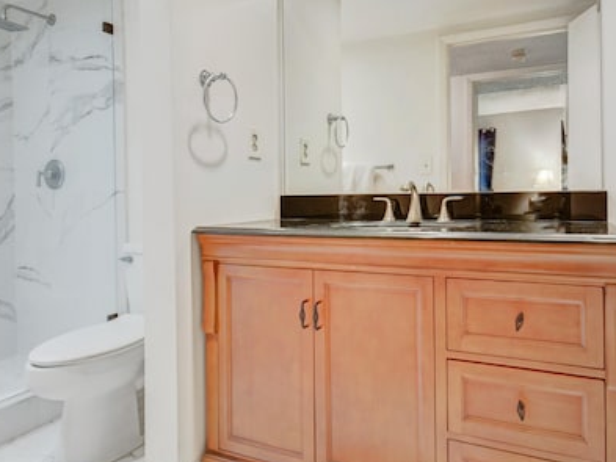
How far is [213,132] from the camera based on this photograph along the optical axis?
1.73m

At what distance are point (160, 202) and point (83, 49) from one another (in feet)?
5.10

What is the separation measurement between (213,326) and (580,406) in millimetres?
1137

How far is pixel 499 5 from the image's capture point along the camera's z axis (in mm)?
1659

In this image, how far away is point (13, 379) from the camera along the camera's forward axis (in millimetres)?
2512

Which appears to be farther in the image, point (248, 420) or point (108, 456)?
point (108, 456)

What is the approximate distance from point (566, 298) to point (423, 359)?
1.37 feet

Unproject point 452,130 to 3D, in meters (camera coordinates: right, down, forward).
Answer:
(0.59, -0.41, 1.79)

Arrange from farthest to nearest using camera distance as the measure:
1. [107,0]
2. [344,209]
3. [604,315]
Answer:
1. [107,0]
2. [344,209]
3. [604,315]

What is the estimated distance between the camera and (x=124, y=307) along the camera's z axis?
263 centimetres

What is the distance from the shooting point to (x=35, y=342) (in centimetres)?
290

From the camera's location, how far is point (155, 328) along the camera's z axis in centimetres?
165

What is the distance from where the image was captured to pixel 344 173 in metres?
2.03

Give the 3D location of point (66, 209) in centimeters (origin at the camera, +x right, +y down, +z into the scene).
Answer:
(-134, -13, 275)

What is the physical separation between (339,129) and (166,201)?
0.83m

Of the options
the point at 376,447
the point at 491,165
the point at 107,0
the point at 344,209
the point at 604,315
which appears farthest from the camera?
the point at 107,0

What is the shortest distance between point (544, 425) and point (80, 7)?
2921 millimetres

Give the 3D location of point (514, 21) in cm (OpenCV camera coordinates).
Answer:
(79, -80, 164)

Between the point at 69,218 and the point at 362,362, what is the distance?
6.78 feet

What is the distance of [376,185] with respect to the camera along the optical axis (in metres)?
1.97

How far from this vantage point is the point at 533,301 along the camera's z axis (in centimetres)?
113

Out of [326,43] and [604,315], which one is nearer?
[604,315]
